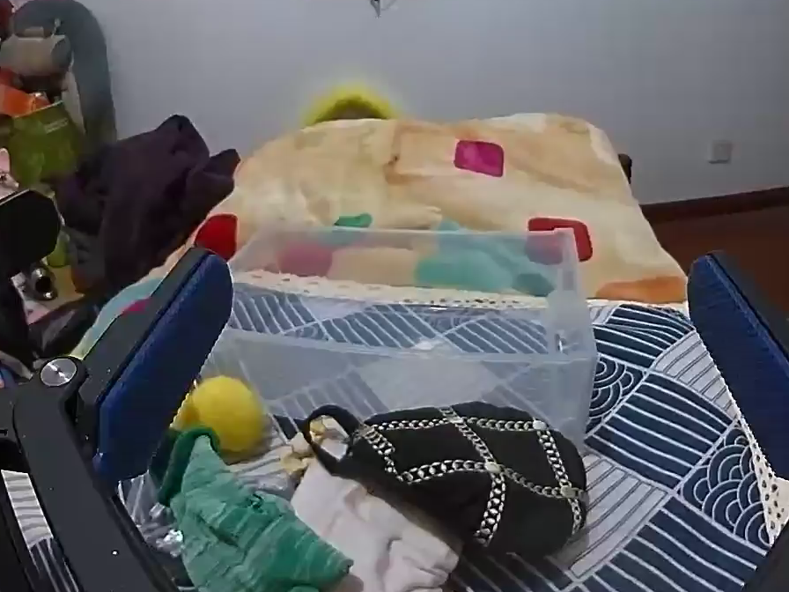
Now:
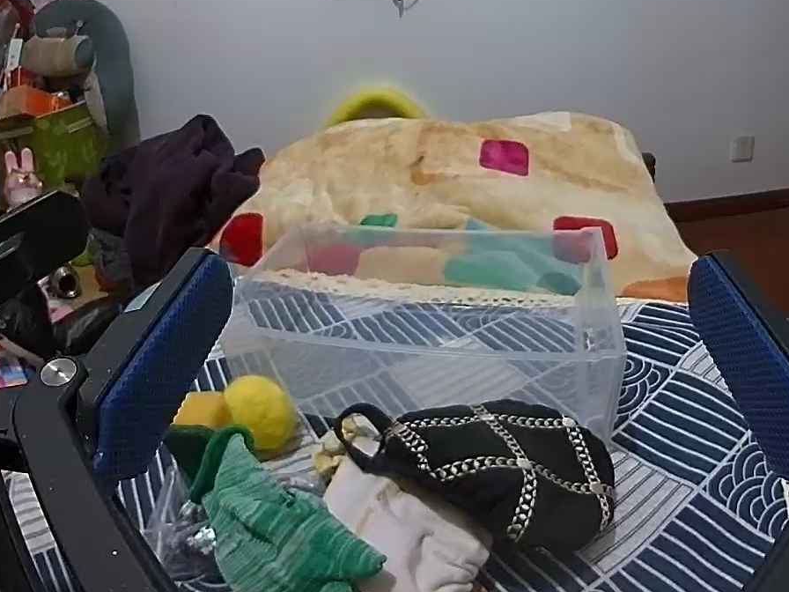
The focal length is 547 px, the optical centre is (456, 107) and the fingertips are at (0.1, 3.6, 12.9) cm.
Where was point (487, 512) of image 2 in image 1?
[456, 516]
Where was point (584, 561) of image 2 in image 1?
[556, 566]
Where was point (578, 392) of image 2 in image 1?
[550, 394]
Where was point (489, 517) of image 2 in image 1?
[457, 521]
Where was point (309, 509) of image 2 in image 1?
[275, 512]
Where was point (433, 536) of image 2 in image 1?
[402, 540]
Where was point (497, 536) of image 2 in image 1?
[466, 541]
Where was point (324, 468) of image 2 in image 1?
[293, 470]
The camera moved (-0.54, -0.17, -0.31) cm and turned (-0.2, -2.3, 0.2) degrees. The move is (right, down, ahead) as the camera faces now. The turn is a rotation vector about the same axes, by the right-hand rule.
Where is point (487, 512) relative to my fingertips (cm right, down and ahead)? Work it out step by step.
Match in image 1: (456, 516)
Lens distortion: too large to triangulate
Depth ≈ 18.9 cm
Right of the camera ≈ 1.4 cm
Down from the camera ≈ 17.6 cm
From the fingertips = (right, down, depth) - fingertips = (1.4, 17.6, 18.9) - (0.1, 3.6, 12.9) = (1.3, 14.0, 6.0) cm
Between the fingers? no
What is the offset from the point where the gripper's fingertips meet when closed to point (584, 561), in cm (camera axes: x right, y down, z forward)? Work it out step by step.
Match in image 1: (556, 566)
Lens distortion: too large to triangulate
Depth ≈ 19.2 cm
Right of the camera ≈ 6.2 cm
Down from the camera ≈ 22.2 cm
From the fingertips = (right, down, depth) - fingertips = (6.2, 22.2, 19.2) - (0.1, 3.6, 12.9) = (6.1, 18.6, 6.3) cm
Between the fingers? no
